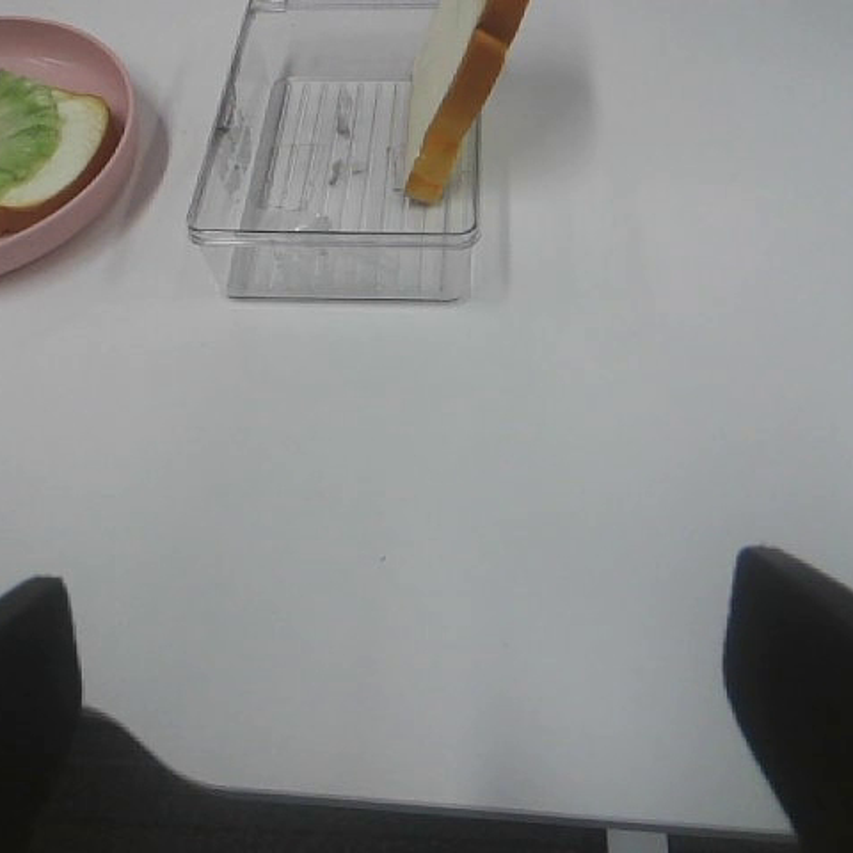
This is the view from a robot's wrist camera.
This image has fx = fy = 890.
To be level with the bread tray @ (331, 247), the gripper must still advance 291 mm.
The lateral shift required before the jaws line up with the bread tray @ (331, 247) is 18 mm to the left.
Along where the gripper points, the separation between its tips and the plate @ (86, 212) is 352 mm.
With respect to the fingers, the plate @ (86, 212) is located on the left.
